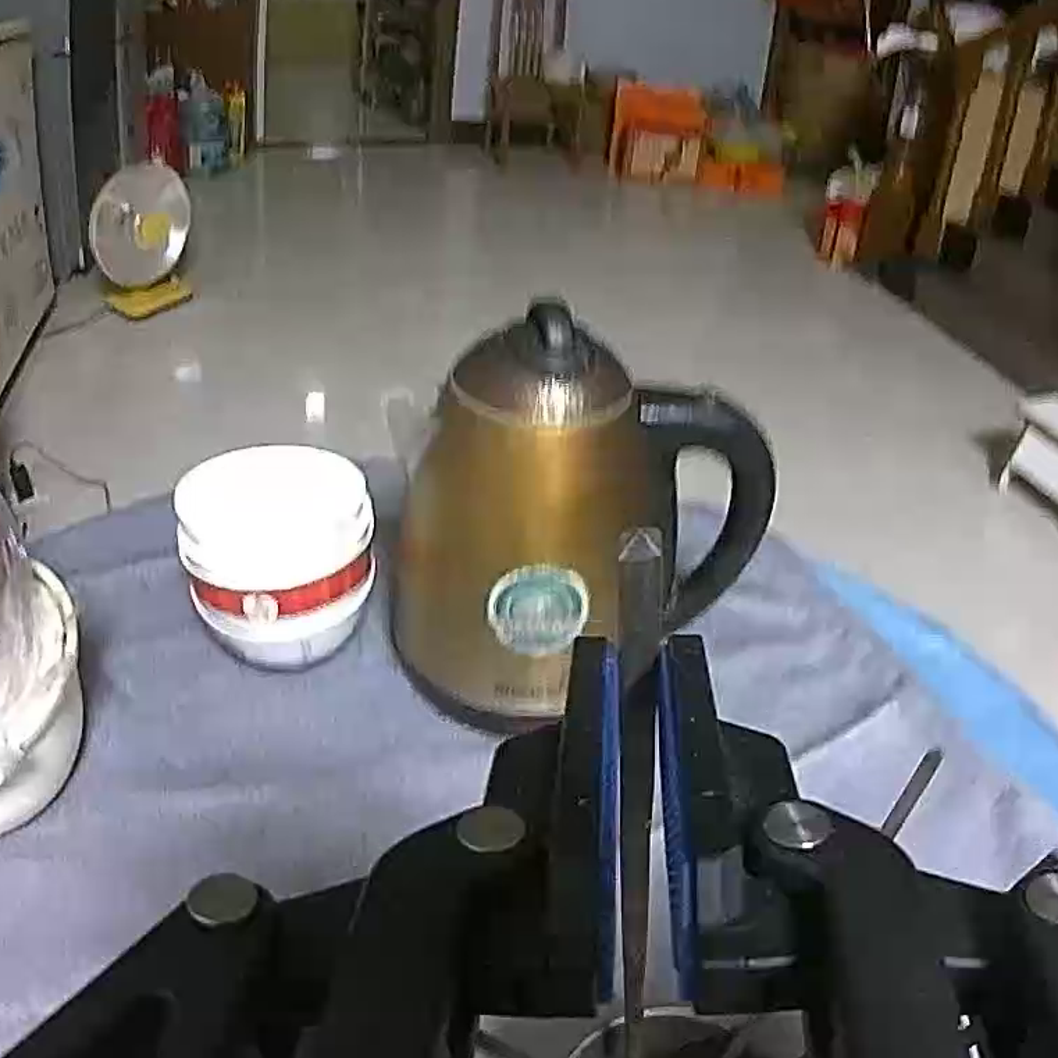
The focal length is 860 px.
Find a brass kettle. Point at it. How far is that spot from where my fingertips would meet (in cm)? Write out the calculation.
Where the fingertips would meet: at (621, 666), depth ≈ 13.1 cm
Brass kettle: at (542, 458), depth ≈ 41.1 cm
Ahead = object depth - fingertip depth = 41.1 - 13.1 = 28.0 cm
Right of the fingertips ≈ -3.8 cm
Down from the fingertips ≈ -2.8 cm
Distance = sqrt(ahead^2 + right^2 + down^2) = sqrt(28.0^2 + (-3.8)^2 + (-2.8)^2) = 28.4 cm
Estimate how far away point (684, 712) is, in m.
0.099
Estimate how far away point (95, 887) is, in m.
0.335
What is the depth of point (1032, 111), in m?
2.928
